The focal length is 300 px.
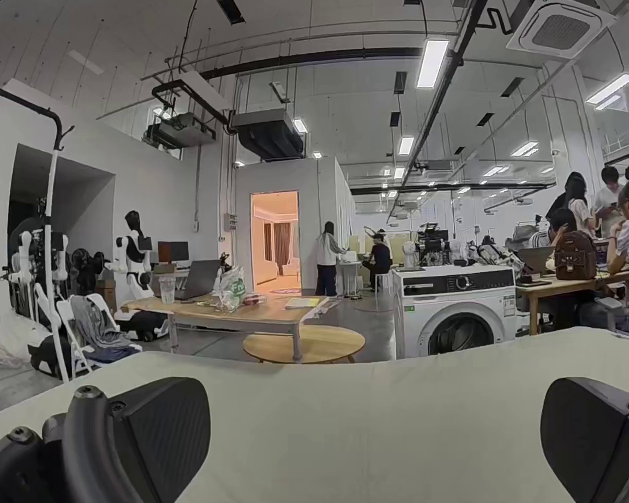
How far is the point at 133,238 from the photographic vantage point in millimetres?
3211

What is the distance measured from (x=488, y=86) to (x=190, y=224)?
7.860m

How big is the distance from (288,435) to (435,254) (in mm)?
2181

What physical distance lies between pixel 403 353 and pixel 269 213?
5631 mm

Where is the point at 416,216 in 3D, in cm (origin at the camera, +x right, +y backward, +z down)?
(272.4, -758.6, -93.5)

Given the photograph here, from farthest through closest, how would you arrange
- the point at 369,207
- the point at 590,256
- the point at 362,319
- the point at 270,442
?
the point at 369,207 > the point at 362,319 > the point at 590,256 > the point at 270,442

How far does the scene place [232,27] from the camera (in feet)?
14.766

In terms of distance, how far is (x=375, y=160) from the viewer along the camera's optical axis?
8.013 metres

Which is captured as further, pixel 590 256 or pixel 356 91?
pixel 356 91

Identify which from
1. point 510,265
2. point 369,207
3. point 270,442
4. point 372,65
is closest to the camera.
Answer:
point 270,442

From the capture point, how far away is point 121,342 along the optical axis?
1680 millimetres

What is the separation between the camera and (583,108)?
4170mm

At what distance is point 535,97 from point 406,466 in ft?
24.050

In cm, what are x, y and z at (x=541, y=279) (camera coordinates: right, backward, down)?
(120.9, -128.3, 17.0)

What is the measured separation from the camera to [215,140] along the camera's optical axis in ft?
19.096

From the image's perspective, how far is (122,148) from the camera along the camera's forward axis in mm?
4252

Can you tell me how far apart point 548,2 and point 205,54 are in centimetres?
593.6

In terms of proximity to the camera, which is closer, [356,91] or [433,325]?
[433,325]

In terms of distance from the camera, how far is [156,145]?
5.452 meters

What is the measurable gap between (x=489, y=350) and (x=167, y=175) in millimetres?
5996

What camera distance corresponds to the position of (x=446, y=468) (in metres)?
0.402

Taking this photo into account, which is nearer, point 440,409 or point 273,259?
point 440,409

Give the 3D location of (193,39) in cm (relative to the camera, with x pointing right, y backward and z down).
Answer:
(-264.4, -472.7, -410.0)
